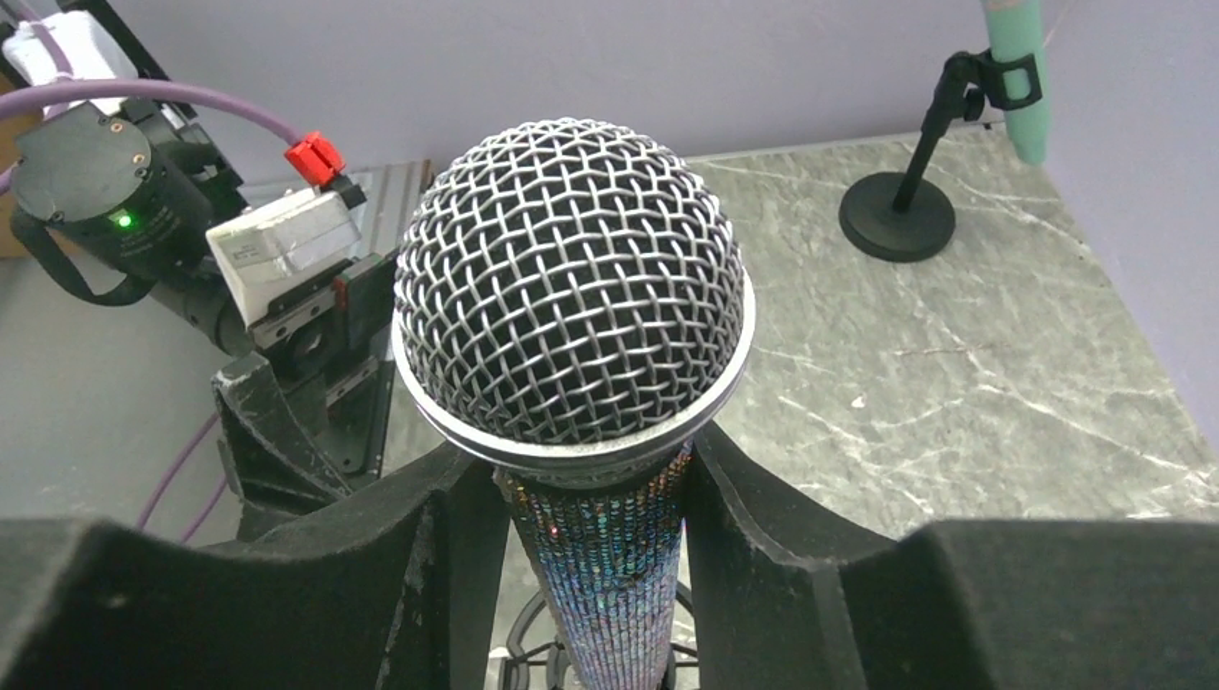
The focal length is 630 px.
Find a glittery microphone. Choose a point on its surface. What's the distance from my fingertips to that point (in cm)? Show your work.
Where the fingertips would meet: pixel (596, 420), depth ≈ 14.9 cm
Glittery microphone: pixel (572, 315), depth ≈ 7.6 cm
Ahead = object depth - fingertip depth = 7.6 - 14.9 = -7.3 cm
Right of the fingertips ≈ 0.0 cm
Down from the fingertips ≈ -2.2 cm
Distance = √(ahead² + right² + down²) = √((-7.3)² + 0.0² + (-2.2)²) = 7.6 cm
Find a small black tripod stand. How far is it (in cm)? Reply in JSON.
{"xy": [894, 212], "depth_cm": 64.5}
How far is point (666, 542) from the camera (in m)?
0.120
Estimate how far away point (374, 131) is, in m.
0.724
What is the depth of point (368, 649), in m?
0.063
